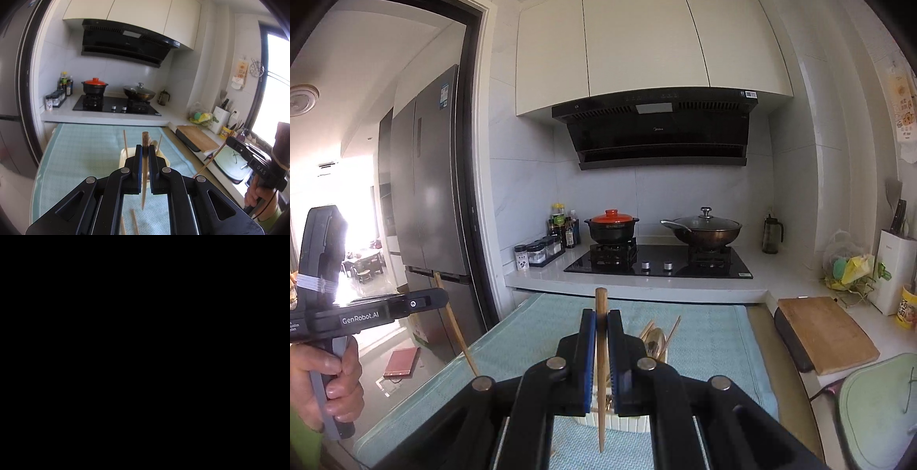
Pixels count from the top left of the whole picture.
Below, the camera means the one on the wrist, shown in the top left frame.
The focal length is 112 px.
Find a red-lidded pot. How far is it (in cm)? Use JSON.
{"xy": [95, 86], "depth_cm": 80.7}
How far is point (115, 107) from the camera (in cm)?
85.5
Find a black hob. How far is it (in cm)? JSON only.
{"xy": [116, 106], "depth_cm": 93.1}
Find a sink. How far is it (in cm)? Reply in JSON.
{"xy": [234, 162], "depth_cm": 50.4}
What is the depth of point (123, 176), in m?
0.069
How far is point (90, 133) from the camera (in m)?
0.618
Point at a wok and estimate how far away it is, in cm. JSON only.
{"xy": [139, 93], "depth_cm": 91.2}
